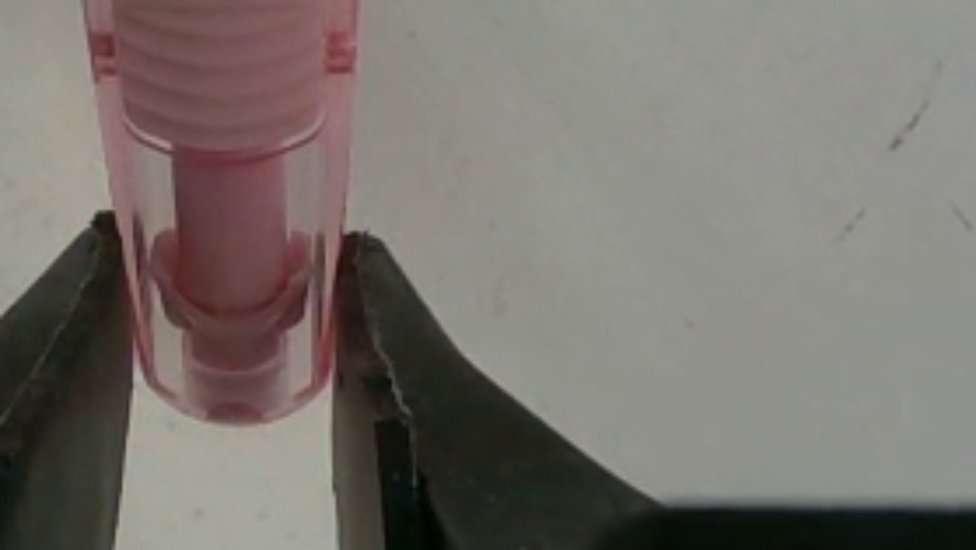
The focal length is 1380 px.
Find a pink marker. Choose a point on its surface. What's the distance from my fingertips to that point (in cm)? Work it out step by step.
Where the fingertips would meet: at (233, 267), depth ≈ 14.9 cm
Pink marker: at (215, 61), depth ≈ 12.2 cm
Ahead = object depth − fingertip depth = 12.2 − 14.9 = -2.7 cm
Right of the fingertips ≈ 0.0 cm
Down from the fingertips ≈ -2.1 cm
Straight-line distance = √(ahead² + right² + down²) = √((-2.7)² + 0.0² + (-2.1)²) = 3.4 cm
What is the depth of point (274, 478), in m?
0.36
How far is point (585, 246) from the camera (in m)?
0.39
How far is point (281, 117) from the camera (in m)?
0.13
